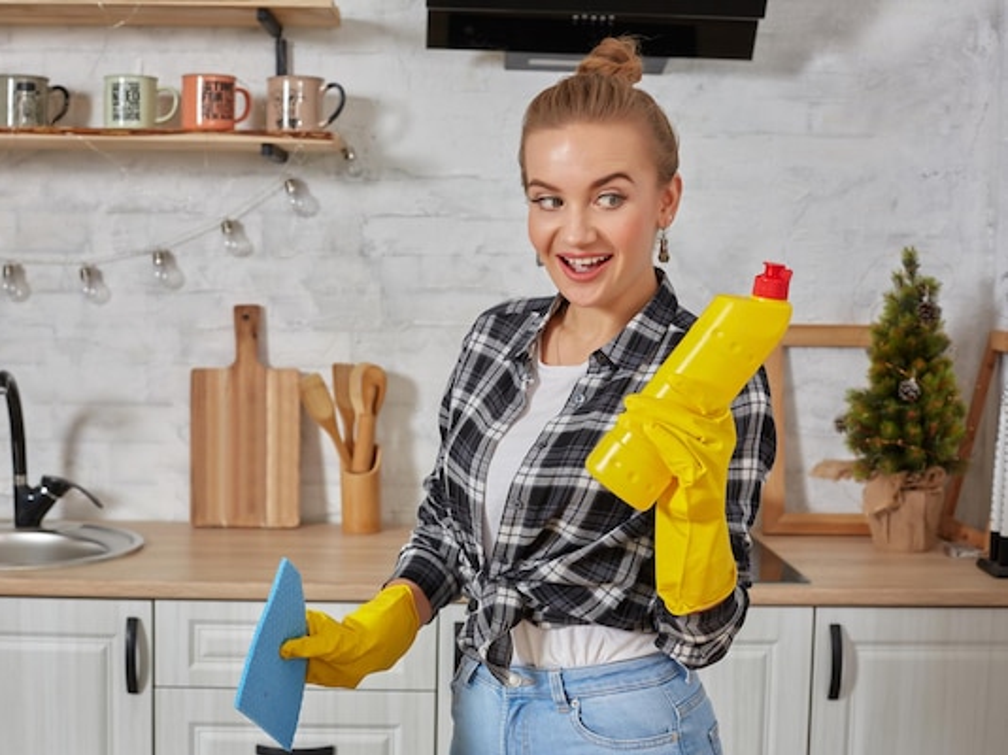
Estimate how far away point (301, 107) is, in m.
2.787
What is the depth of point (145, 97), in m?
2.785
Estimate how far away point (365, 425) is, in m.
2.943
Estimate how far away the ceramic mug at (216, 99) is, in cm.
278.3
